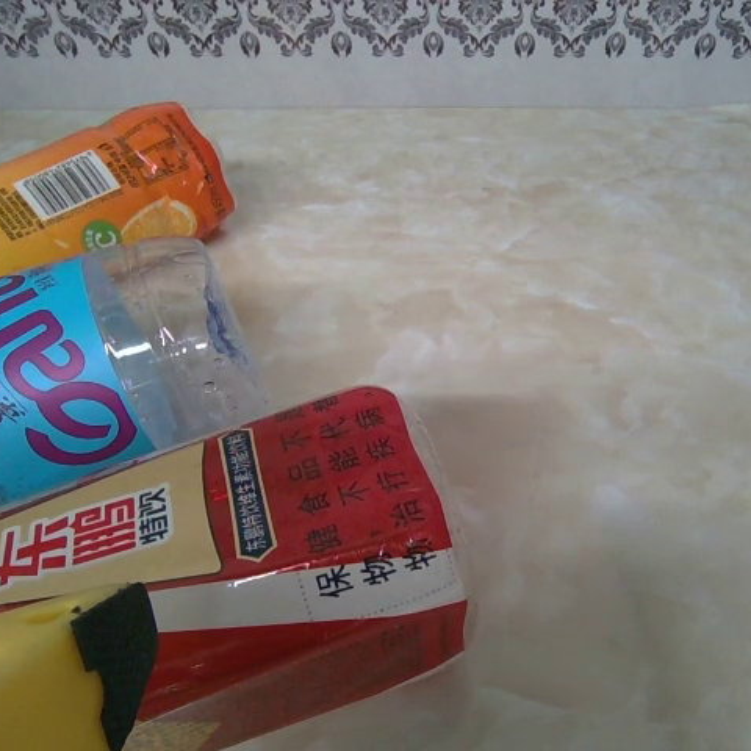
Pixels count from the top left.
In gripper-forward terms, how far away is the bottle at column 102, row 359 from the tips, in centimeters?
8.4
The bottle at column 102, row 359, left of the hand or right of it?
left
